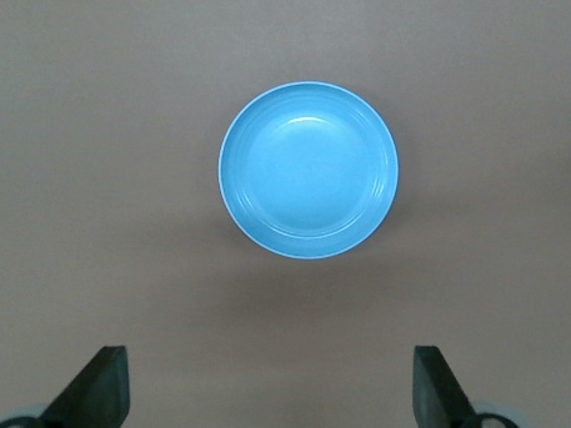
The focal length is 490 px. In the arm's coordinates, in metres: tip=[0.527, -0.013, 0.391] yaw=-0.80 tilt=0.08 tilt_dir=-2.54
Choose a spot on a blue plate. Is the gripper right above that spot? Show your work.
Blue plate: pixel (307, 170)
Going straight down, the gripper lands at: (298, 170)
Error right in the picture: about 0.011 m
Error up in the picture: about -0.001 m
Picture right, in the arm's axes = (cos(yaw), sin(yaw)) = (cos(-0.80), sin(-0.80)) = (0.697, -0.717)
Picture up, in the arm's axes = (-sin(yaw), cos(yaw)) = (0.717, 0.697)
Move = error right * picture right + error up * picture up = 0.011 * (0.697, -0.717) + (-0.001) * (0.717, 0.697) = (0.007, -0.009) m
Goal = tip + move = (0.527, -0.013) + (0.007, -0.009) = (0.534, -0.022) m
Length of the move = sqrt(0.007^2 + (-0.009)^2) = 0.011 m
Lined up (within 0.02 m)? 0.011 < 0.02, so yes
